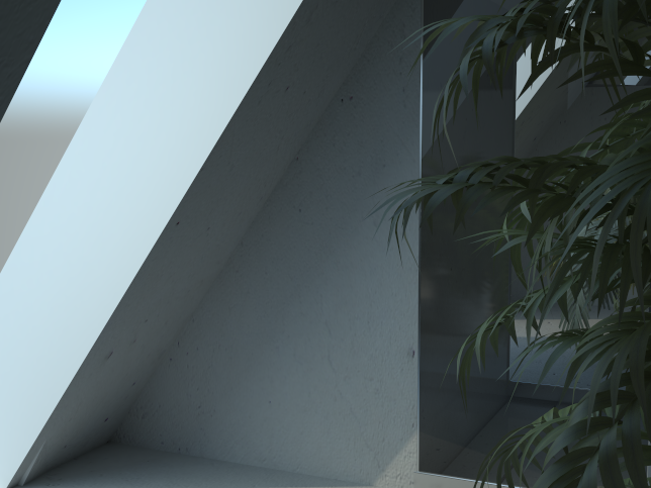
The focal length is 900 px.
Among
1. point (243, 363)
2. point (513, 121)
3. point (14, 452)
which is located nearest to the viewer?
point (513, 121)

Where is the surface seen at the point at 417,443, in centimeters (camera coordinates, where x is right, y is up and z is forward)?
(24, -53, 235)

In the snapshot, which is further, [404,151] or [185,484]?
[185,484]

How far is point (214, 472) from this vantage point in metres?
2.53

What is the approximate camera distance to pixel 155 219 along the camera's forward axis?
6.90ft

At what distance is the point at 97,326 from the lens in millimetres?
2208

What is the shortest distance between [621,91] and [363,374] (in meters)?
0.97

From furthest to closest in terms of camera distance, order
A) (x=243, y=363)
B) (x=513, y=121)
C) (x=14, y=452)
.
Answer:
(x=243, y=363) → (x=14, y=452) → (x=513, y=121)

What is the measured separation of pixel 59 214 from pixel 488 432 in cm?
121

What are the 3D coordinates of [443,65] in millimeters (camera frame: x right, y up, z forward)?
(291, 441, 2221)

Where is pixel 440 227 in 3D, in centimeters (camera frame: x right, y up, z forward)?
(29, 4, 227)

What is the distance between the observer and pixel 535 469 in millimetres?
2225

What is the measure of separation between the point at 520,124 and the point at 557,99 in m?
0.10

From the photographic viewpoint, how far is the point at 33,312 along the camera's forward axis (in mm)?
2292

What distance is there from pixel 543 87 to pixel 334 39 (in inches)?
20.0

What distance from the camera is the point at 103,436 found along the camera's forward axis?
8.95 feet

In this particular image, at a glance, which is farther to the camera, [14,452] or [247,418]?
[247,418]

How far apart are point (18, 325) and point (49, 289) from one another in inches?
5.8

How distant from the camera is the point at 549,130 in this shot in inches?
83.8

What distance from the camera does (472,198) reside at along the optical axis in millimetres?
833

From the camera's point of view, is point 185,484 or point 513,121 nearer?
point 513,121

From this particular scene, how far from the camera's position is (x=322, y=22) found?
2024 mm

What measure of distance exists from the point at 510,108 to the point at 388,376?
0.76 m
